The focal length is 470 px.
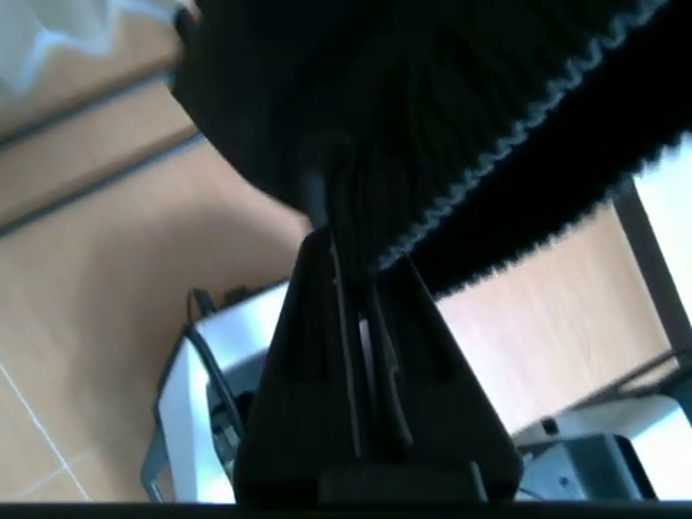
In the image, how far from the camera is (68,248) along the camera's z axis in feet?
3.251

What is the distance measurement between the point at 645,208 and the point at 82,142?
1.540 meters

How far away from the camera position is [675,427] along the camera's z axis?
33.7cm

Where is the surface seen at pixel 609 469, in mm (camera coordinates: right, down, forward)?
(182, 146, 339)

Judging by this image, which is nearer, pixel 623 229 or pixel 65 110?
pixel 65 110

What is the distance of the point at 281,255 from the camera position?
1.156 meters

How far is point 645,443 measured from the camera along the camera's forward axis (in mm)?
330

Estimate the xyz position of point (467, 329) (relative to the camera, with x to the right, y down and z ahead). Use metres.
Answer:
(0.335, 0.193, 1.336)

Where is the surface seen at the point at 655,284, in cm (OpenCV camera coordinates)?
(94.9, 7.8, 151.2)

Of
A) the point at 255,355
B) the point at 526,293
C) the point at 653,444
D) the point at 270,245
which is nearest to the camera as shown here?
the point at 653,444

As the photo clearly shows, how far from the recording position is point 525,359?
139.8cm

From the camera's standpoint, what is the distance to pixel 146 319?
41.19 inches

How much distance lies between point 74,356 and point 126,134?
0.509 metres

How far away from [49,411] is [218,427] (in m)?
0.411

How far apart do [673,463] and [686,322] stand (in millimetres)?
1401

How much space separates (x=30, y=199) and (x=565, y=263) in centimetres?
142.7

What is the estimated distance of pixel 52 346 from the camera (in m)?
0.978

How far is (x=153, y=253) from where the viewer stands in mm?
1052

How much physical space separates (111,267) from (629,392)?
99.0 cm

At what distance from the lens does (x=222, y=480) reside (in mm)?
860

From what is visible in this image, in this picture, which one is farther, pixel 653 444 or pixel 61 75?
pixel 61 75

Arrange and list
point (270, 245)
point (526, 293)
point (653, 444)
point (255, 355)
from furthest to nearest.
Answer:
point (526, 293)
point (270, 245)
point (255, 355)
point (653, 444)

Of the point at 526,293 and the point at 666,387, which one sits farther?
the point at 526,293
